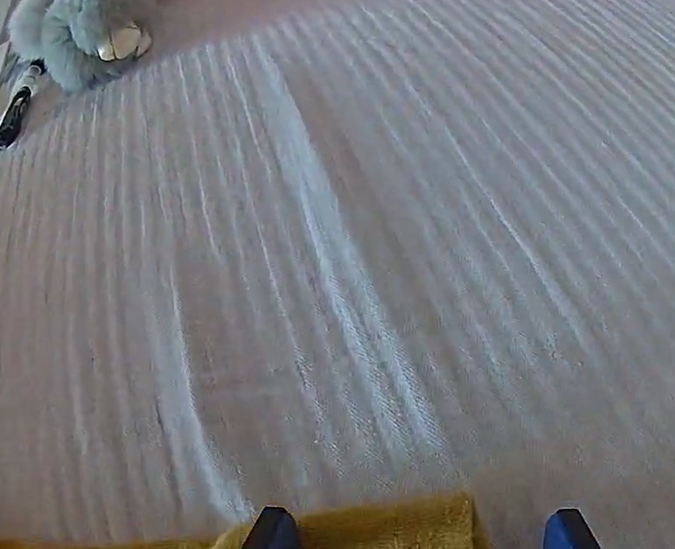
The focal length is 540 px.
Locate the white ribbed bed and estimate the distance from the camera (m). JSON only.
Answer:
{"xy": [421, 241], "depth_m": 0.173}

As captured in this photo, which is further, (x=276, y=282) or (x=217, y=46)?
(x=217, y=46)

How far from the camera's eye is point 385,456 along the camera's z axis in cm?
13.4

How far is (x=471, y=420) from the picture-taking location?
0.135 m

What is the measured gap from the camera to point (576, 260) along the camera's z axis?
0.519 feet

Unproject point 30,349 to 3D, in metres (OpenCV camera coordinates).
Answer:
(-0.119, 0.022, 0.181)

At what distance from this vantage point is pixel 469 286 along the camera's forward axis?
0.159m

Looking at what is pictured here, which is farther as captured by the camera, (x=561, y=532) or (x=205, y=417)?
(x=205, y=417)

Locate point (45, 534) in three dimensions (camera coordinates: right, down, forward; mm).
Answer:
(-96, 75, 138)

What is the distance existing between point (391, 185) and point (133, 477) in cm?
12.9

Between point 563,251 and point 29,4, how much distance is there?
14.21 inches

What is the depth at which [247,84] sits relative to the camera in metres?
0.247

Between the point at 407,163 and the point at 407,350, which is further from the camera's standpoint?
the point at 407,163

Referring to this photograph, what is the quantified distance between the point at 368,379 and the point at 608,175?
11.6cm

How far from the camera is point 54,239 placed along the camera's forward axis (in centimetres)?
21.4

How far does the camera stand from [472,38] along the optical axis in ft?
0.798

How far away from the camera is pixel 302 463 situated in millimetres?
137
